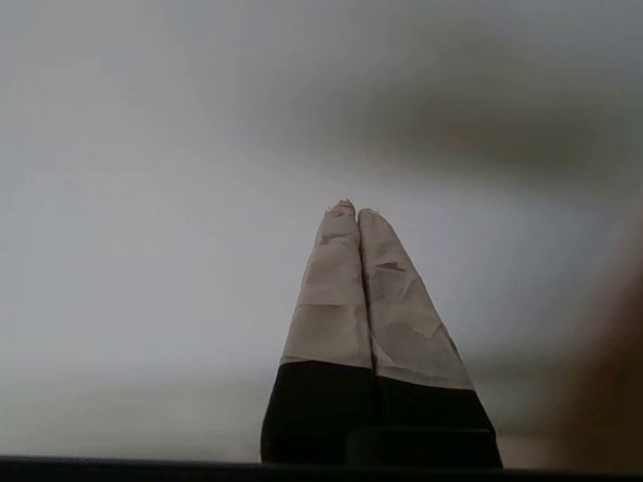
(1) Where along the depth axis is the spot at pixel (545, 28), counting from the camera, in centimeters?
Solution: 46.5cm
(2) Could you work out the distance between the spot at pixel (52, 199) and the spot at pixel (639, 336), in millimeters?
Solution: 833mm
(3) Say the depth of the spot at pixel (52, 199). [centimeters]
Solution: 43.5cm
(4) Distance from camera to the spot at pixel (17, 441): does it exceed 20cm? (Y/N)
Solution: Y
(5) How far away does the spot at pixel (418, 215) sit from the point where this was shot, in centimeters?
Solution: 53.7cm
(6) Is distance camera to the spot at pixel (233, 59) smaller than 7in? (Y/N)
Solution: N
